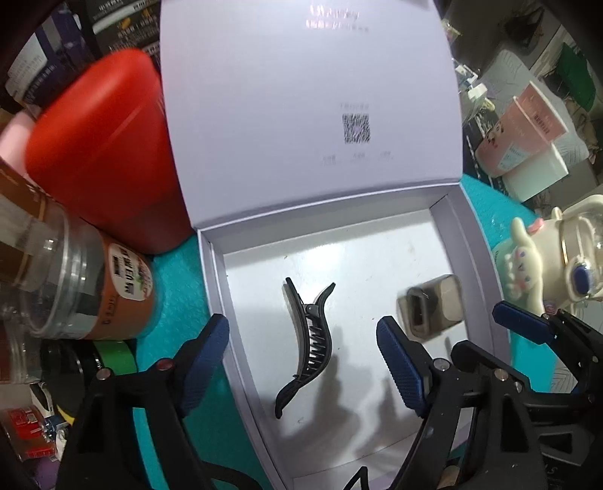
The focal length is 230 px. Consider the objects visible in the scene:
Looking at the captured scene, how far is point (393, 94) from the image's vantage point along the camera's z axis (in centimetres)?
12.0

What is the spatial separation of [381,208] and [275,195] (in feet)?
0.31

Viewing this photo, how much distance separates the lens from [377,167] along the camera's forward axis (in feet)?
0.47

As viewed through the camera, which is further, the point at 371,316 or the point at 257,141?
the point at 371,316

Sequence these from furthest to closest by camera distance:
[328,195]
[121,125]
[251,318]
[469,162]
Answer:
[469,162] → [251,318] → [328,195] → [121,125]

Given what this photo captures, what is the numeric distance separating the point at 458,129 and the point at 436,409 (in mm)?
202

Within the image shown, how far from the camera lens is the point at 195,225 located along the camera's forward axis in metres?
0.13

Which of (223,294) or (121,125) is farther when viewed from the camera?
(223,294)

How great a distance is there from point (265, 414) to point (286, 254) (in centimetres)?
13.4

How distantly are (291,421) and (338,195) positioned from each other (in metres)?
0.18

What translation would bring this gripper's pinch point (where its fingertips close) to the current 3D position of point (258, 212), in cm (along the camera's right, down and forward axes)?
(-2.5, -6.1, 0.7)

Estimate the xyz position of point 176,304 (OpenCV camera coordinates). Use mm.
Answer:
(-105, 42, 174)

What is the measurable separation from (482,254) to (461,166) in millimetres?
81

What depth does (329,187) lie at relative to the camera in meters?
0.14

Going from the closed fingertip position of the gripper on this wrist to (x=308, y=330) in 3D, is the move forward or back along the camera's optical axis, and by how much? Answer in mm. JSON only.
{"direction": "forward", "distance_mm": 32}

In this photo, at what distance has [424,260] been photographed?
0.20 metres

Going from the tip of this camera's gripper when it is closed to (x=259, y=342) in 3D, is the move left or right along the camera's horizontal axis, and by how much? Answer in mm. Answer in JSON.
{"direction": "left", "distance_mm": 32}

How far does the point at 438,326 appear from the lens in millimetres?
143

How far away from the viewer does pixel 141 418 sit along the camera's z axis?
13.9cm

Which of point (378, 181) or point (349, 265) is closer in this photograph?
point (378, 181)

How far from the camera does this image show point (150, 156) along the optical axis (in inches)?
3.93

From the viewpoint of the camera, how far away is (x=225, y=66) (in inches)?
3.62

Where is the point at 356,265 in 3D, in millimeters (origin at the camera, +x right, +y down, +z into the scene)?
(48, 9, 193)

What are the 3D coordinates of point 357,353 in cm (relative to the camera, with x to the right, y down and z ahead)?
(4.6, 8.0, 17.4)

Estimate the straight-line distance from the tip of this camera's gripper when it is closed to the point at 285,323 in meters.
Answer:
0.05

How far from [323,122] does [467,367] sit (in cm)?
16.5

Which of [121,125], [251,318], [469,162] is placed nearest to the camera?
[121,125]
